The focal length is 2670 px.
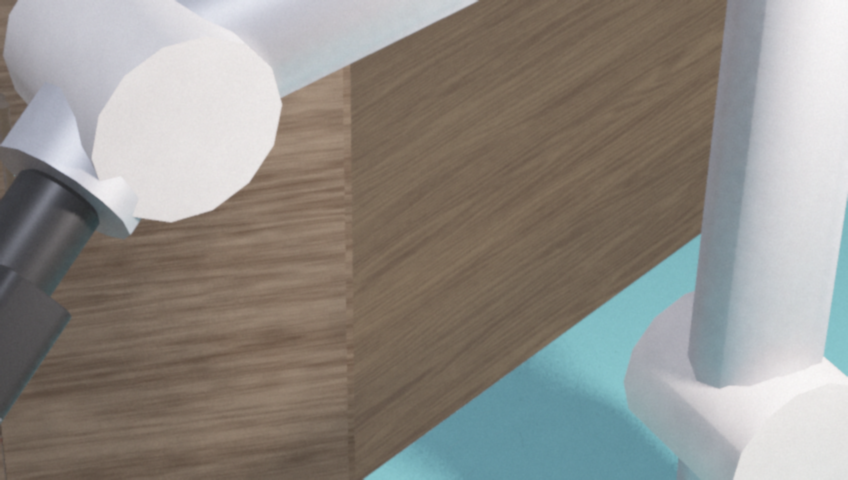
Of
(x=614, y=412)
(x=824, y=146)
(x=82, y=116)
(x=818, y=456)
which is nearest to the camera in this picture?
(x=82, y=116)

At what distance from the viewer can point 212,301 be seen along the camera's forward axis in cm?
245.2

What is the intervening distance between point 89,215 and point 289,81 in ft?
0.39

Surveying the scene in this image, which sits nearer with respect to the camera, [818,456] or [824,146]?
[824,146]

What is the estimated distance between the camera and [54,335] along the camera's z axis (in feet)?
4.12

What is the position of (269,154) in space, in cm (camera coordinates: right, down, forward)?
(-13.8, -7.6, 237.7)

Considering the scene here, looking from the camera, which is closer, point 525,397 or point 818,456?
point 818,456

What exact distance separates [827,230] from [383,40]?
0.29 meters

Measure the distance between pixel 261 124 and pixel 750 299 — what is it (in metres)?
0.31

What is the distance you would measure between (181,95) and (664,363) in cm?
39.0

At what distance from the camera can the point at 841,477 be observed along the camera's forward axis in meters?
1.54

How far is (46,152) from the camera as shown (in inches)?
50.22

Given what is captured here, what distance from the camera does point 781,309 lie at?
57.66 inches

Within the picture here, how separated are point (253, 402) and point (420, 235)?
651mm

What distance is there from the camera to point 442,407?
113.07 inches

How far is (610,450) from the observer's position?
5.753 ft

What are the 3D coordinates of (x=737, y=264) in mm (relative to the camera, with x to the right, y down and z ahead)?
(171, 13, 1455)

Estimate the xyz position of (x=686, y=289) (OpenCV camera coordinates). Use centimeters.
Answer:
(18.7, 3.5, 190.3)

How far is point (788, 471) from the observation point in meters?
1.51

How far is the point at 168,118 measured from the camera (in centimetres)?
128.0

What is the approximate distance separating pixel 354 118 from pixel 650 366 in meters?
1.84

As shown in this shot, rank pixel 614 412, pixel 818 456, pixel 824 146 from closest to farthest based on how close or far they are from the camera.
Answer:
pixel 824 146, pixel 818 456, pixel 614 412
